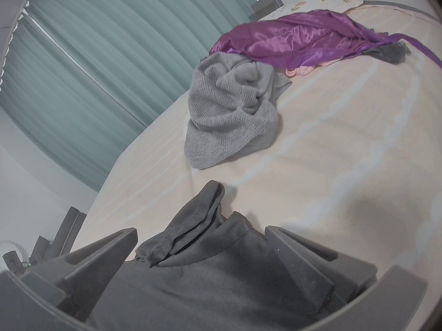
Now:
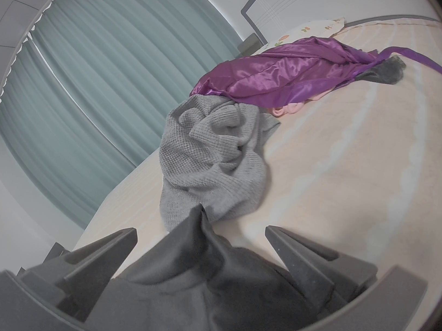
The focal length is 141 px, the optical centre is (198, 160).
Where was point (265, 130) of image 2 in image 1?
[278, 87]
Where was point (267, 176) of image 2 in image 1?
[279, 122]
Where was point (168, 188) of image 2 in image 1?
[193, 132]
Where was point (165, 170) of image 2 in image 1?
[195, 114]
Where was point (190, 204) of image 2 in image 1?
[213, 143]
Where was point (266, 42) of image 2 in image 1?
[282, 4]
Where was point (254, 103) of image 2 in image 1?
[270, 63]
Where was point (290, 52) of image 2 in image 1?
[305, 21]
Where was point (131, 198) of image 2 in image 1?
[148, 153]
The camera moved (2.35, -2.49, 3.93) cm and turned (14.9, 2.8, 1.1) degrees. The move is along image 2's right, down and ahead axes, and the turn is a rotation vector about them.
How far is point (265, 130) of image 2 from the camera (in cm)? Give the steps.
Same point in image 1: (278, 87)
Lens distortion: too large to triangulate
Depth: about 20.0 cm
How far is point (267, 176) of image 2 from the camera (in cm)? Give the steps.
Same point in image 1: (279, 122)
Lens distortion: too large to triangulate
Depth: about 14.8 cm
